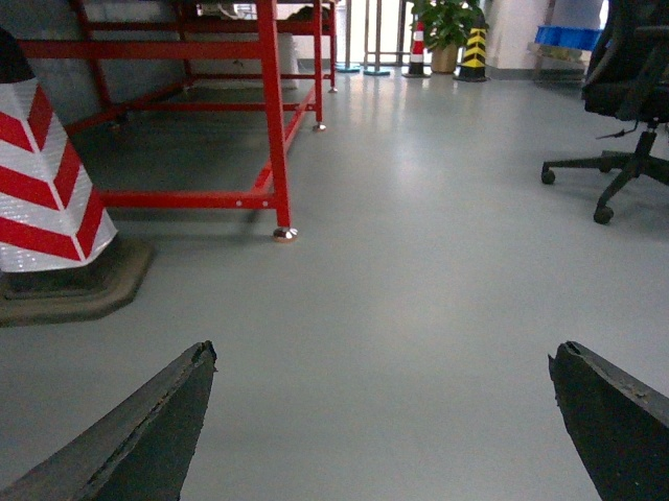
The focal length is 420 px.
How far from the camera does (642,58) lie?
57.33 inches

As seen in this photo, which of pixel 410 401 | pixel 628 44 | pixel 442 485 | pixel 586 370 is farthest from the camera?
pixel 628 44

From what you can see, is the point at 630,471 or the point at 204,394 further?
the point at 204,394

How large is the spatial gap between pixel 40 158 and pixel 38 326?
1.277ft

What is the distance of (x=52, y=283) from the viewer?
1015mm

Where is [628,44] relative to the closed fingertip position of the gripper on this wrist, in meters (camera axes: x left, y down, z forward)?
(-0.962, -0.752, 1.299)

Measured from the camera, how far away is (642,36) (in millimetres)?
1236

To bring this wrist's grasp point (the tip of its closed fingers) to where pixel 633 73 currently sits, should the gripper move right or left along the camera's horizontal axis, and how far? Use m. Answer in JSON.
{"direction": "right", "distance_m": 1.038}

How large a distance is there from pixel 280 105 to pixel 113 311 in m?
0.680

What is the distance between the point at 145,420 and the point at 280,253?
1209mm

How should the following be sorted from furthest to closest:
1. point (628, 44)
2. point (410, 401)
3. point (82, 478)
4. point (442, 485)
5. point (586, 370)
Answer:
1. point (628, 44)
2. point (410, 401)
3. point (442, 485)
4. point (586, 370)
5. point (82, 478)

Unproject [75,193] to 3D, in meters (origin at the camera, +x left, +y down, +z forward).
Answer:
(0.639, -0.160, 1.002)

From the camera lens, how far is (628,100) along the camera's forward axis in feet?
4.357

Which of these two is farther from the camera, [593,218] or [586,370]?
[593,218]

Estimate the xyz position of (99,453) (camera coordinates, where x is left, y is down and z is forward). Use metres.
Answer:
(0.038, 0.031, 0.066)

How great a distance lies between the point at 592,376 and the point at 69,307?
115.1 centimetres

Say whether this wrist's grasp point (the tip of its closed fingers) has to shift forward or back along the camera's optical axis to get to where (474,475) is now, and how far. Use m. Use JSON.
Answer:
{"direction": "forward", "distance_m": 0.577}

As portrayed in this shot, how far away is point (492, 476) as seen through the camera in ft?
2.221

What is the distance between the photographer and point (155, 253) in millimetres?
1270

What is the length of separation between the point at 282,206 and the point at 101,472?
1.238 metres

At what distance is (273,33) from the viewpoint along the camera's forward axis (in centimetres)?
101.3

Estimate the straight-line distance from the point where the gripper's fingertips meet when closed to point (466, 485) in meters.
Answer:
0.684

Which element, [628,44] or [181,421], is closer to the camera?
[181,421]

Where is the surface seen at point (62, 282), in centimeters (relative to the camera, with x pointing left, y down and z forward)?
(68.1, 5.6, 101.7)

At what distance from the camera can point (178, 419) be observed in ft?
0.277

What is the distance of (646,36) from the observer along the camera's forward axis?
4.034 ft
